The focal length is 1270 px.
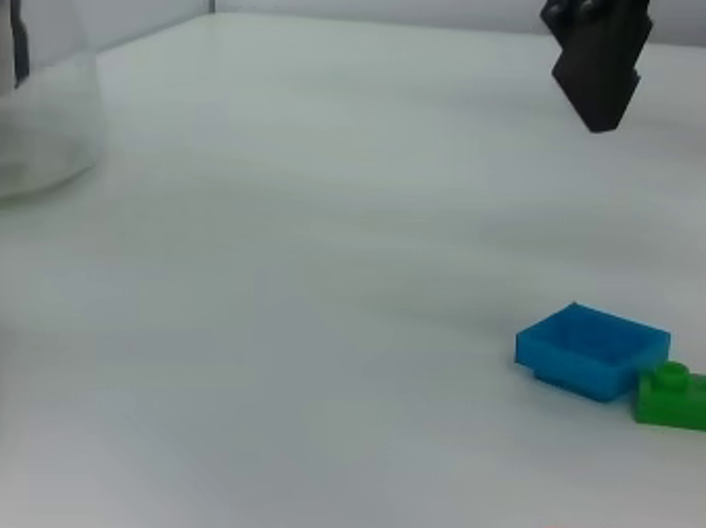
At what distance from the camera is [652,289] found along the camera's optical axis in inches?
17.45

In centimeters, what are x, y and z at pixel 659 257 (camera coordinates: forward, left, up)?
(47.0, -10.8, 0.2)

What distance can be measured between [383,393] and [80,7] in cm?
46.3

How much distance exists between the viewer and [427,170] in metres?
0.56

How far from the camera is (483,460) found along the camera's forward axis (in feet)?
1.09

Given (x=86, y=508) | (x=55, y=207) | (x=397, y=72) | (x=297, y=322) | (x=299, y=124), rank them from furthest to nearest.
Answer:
(x=397, y=72), (x=299, y=124), (x=55, y=207), (x=297, y=322), (x=86, y=508)

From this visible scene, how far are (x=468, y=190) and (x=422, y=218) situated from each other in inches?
1.55

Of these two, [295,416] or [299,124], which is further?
[299,124]

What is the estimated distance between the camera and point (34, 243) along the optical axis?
469 millimetres

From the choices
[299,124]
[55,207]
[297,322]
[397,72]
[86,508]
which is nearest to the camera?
[86,508]

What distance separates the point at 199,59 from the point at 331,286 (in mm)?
361

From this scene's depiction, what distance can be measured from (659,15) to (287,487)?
57.4cm

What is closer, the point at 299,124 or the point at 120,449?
the point at 120,449

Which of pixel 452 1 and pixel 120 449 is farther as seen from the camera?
pixel 452 1

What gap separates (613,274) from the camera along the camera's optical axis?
1.490 ft

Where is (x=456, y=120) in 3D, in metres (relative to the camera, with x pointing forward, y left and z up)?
(0.641, -0.051, 0.072)

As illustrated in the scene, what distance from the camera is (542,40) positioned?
0.81m

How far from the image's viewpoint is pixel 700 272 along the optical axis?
1.504 ft

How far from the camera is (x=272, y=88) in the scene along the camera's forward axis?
697 mm

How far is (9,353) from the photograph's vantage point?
381mm

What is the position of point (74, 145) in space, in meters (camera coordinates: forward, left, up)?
(0.529, 0.118, 0.051)

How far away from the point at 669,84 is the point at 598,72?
1.321 ft

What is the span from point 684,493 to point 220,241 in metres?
0.21
